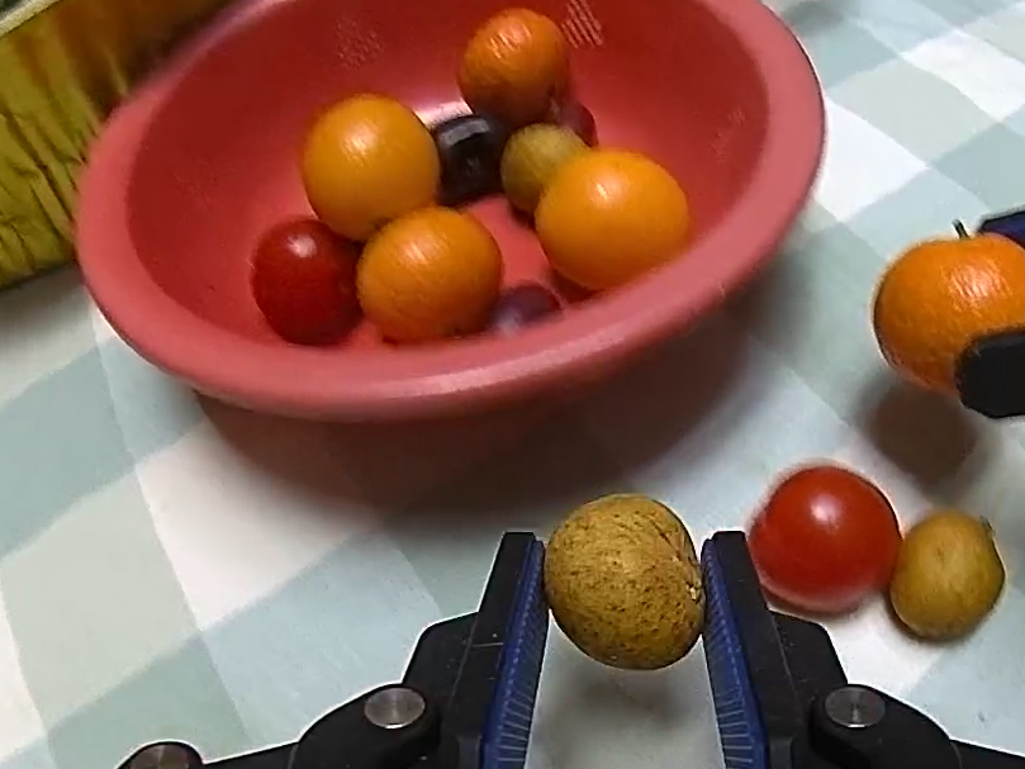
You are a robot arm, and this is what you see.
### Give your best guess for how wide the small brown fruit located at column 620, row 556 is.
0.02 m

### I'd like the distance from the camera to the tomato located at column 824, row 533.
0.15 m

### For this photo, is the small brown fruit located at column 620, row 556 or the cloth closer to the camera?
The small brown fruit

